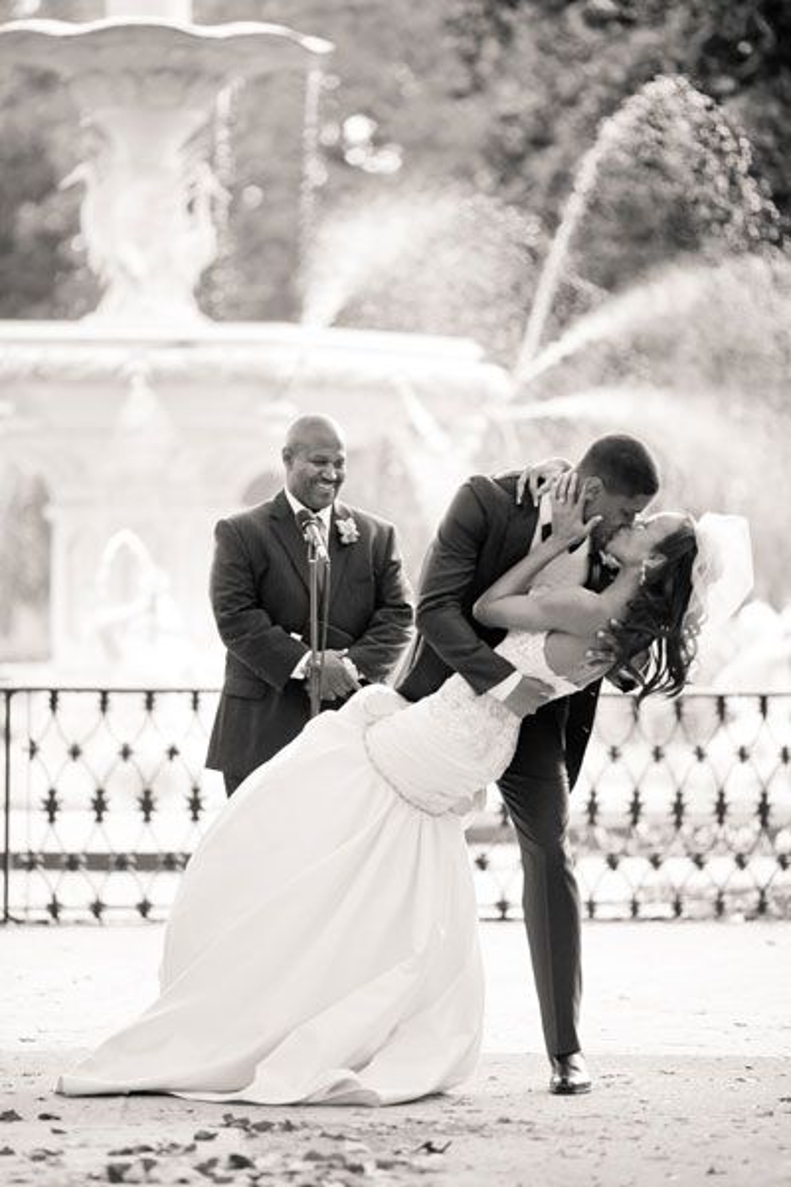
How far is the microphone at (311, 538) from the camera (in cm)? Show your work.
Edge pixels: (304, 510), (319, 560)
Actual size across the line of sight ≈ 16.6 cm
Size in the image = √((319 − 304)² + (560 − 510)²) = 52 px
Focal length ≈ 3150 px
Distance = focal length × actual size / size in the image = 3150 × 16.6 / 52 = 1005.6 cm
